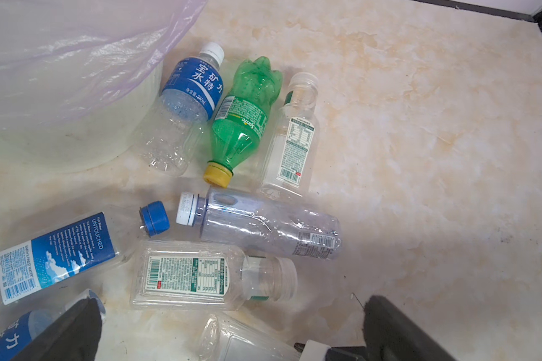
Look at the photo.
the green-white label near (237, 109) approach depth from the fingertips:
25 centimeters.
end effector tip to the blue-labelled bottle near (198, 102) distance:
25 centimeters.
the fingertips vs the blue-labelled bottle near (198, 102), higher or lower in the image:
Lower.
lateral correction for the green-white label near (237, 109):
Right.
